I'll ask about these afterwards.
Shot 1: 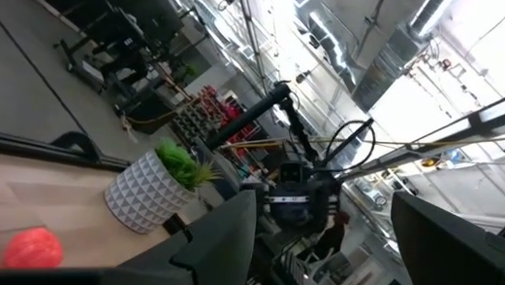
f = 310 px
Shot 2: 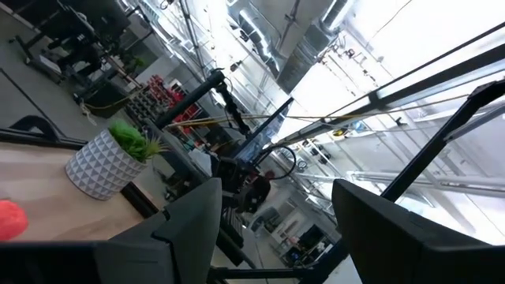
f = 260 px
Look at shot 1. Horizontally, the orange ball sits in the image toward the left.
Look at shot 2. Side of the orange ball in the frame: left.
